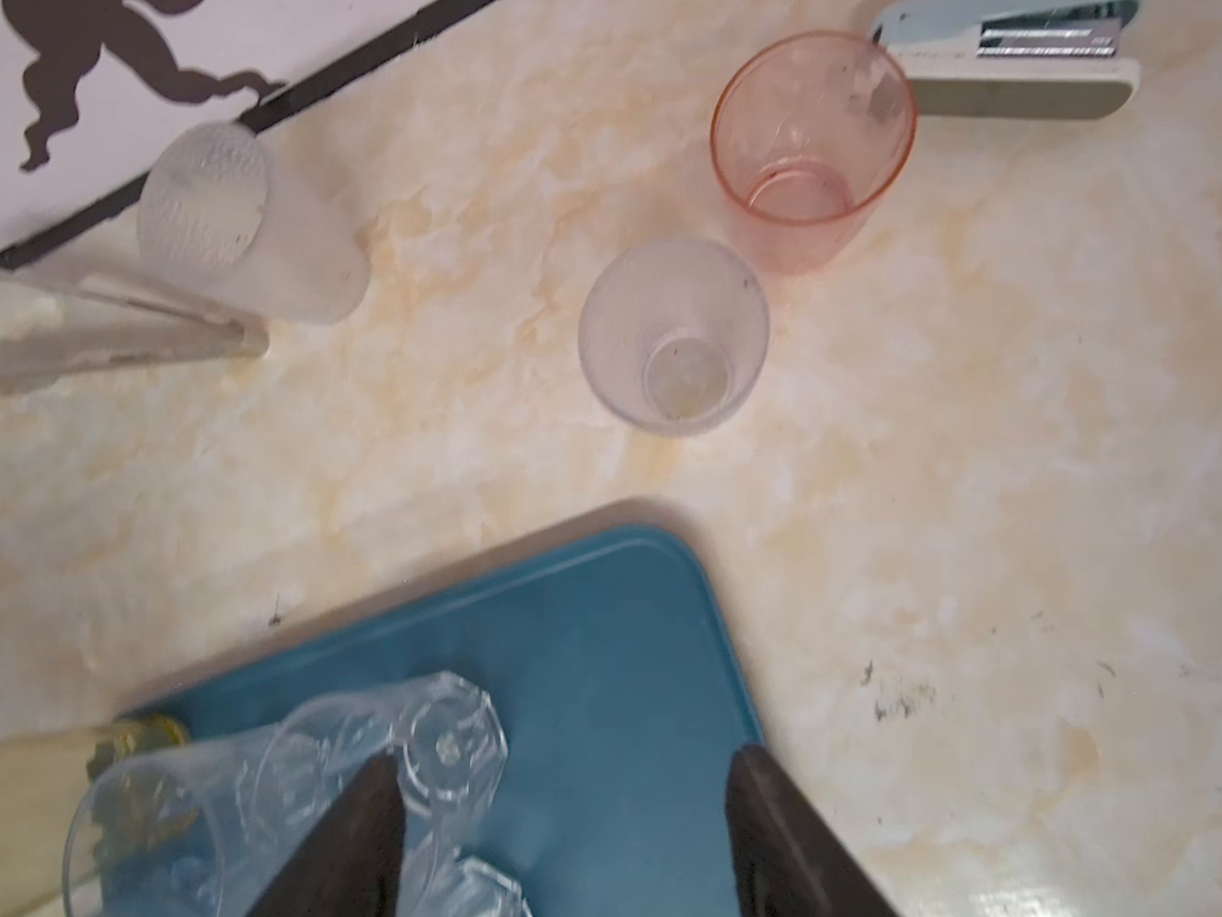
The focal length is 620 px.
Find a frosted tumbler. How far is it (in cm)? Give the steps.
Position in the image: (211, 177)
Endpoints: (230, 305), (283, 161)
Apparent size = √((283 - 230)² + (305 - 161)²) = 153 px
Actual size ≈ 6.9 cm
Distance = focal length · actual size / apparent size = 620 · 6.9 / 153 = 28.0 cm
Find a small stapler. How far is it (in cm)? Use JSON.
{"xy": [1002, 51], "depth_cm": 27.3}
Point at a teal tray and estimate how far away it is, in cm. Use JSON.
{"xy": [591, 637], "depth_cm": 30.9}
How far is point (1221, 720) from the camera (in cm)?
24.1
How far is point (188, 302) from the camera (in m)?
0.411
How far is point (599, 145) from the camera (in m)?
0.350
